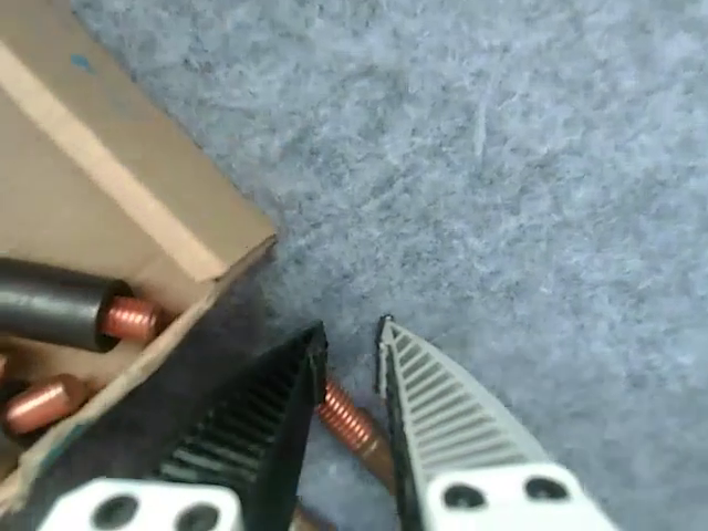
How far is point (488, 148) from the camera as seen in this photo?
11.9 cm

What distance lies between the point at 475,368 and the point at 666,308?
0.160ft

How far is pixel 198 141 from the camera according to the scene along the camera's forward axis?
0.398ft

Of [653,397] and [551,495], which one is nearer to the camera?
[551,495]

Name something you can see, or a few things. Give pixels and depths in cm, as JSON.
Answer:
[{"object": "box", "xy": [123, 183], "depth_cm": 7.2}, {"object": "carpet", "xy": [531, 166], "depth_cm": 11.9}, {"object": "bolt", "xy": [345, 418], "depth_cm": 12.4}]

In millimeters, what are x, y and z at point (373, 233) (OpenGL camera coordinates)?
(5, 8, -123)

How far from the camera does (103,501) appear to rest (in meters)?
0.07

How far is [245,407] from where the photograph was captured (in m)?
0.10

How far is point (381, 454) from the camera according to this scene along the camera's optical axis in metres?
0.12

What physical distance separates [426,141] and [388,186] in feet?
0.04

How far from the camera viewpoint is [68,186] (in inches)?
4.81

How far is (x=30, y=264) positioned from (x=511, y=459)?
11.0 centimetres

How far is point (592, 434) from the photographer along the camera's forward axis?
0.13 m

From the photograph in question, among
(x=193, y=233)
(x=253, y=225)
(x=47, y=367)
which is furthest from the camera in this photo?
(x=47, y=367)

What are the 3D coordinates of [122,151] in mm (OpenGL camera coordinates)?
(-35, 17, -77)

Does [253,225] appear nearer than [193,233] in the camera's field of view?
No

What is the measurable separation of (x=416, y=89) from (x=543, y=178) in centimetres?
3.7

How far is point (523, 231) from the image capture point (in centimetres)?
12.1
